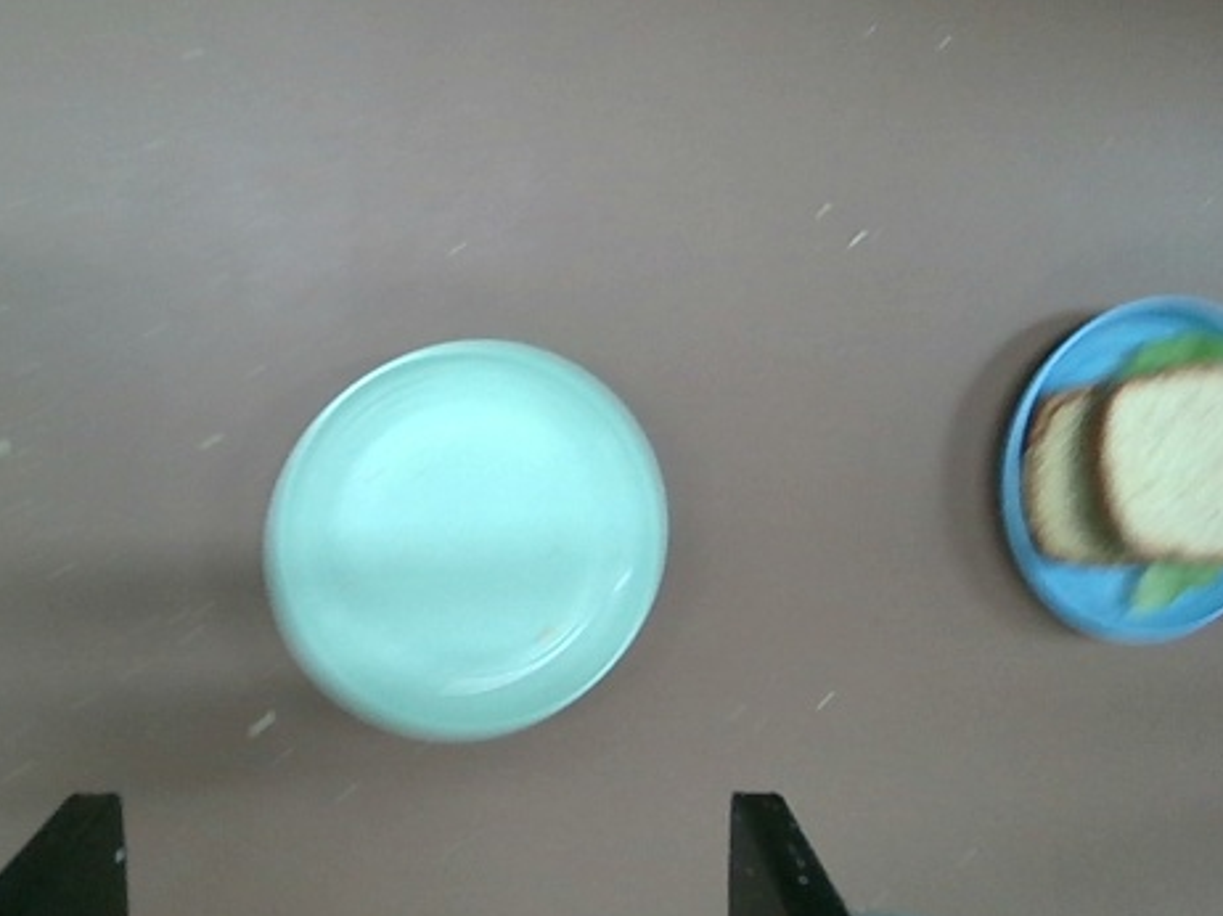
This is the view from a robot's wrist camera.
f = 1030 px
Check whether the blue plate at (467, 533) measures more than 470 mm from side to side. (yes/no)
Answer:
no
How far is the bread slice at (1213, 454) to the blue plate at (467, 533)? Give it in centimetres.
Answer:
41.1 cm
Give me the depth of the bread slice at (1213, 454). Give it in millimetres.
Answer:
558 mm
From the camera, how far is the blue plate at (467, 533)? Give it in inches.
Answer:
21.0 in
